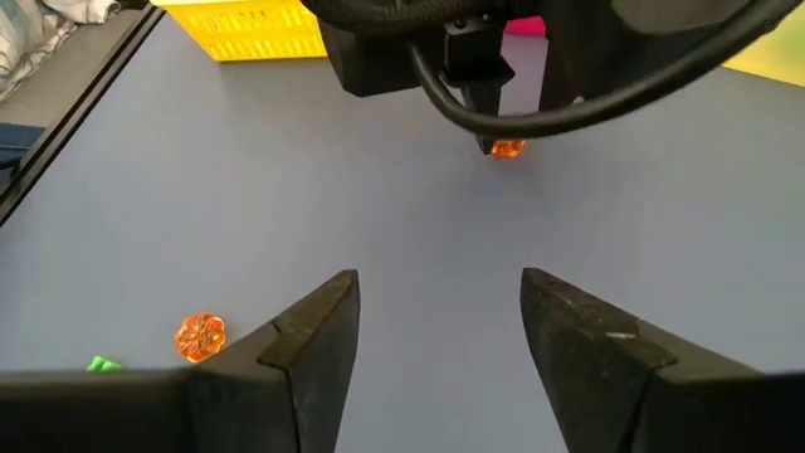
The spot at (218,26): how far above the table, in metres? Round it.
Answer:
~0.04 m.
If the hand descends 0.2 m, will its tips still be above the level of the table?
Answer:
No.
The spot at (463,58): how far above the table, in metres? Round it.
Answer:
~0.09 m.
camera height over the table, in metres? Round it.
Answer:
~0.20 m.
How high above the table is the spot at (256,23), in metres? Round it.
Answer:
~0.04 m.
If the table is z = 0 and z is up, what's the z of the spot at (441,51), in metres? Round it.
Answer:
~0.10 m.
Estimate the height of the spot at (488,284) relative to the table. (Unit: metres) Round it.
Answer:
~0.00 m.
